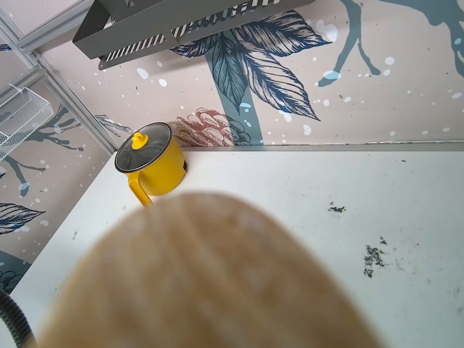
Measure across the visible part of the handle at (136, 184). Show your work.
Real size ≈ 8.6 cm
Edge pixels: (132, 173), (145, 206)
Apparent size = sqrt((145 - 132)^2 + (206 - 173)^2) = 35 px
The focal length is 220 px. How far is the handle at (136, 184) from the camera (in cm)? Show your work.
Depth = focal length * real size / apparent size = 220 * 8.6 / 35 = 54.1 cm
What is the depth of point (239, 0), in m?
0.255
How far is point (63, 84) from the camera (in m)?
0.751
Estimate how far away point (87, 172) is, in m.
0.862
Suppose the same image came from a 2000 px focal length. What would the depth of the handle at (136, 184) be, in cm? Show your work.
Depth = focal length * real size / apparent size = 2000 * 8.6 / 35 = 491.4 cm
